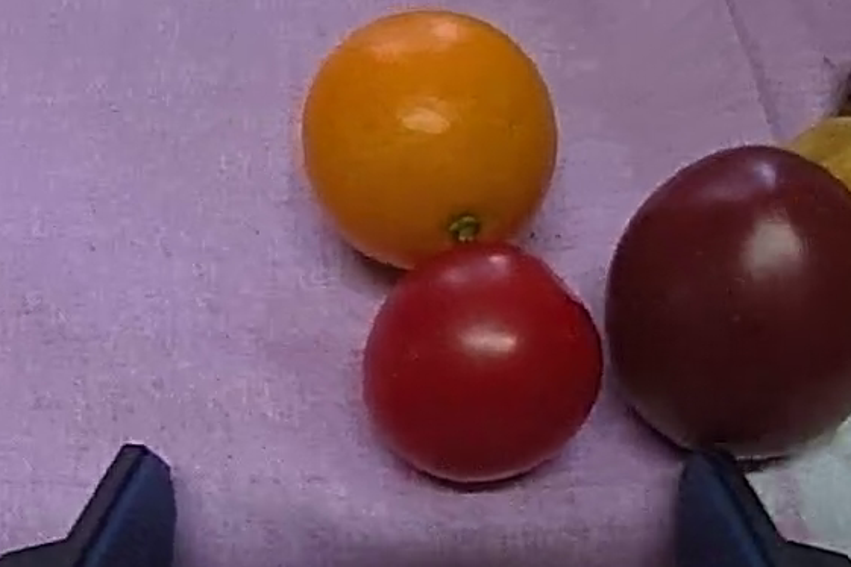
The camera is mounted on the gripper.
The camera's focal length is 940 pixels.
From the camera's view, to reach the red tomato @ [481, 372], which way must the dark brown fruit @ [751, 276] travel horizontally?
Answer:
Left
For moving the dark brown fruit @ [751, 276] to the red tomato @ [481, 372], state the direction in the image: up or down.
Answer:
Down
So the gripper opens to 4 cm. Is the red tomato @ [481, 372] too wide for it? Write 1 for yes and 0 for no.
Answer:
0
